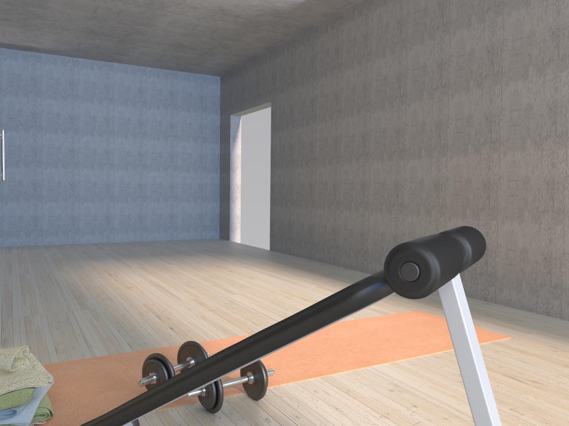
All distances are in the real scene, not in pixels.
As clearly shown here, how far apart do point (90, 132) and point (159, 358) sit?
629 cm

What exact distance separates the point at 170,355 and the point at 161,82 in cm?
631

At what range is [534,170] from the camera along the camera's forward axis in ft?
11.1

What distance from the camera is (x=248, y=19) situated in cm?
559

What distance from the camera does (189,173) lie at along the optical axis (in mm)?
8197

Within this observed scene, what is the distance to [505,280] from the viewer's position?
11.8ft

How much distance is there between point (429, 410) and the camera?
185 centimetres

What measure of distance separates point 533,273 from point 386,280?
312 cm

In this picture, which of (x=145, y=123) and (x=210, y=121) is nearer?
(x=145, y=123)

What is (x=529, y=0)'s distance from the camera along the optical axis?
3400mm

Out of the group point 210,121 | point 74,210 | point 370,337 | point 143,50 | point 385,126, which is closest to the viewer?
point 370,337

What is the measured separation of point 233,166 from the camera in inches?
318

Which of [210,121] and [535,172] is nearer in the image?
[535,172]

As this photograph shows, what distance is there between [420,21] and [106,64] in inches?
200

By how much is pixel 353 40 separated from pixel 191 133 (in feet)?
12.5

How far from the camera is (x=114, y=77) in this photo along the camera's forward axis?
756 cm

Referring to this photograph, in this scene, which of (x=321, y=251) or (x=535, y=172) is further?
(x=321, y=251)

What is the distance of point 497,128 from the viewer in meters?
3.63

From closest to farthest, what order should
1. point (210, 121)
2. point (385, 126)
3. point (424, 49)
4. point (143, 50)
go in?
1. point (424, 49)
2. point (385, 126)
3. point (143, 50)
4. point (210, 121)

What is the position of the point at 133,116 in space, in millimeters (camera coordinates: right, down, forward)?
(-2371, -1509, 7715)

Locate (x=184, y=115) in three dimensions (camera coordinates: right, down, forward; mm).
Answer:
(-1643, -1607, 8119)

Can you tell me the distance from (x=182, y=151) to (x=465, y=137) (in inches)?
207

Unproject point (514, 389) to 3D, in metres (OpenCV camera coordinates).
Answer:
(0.96, 0.74, 2.07)
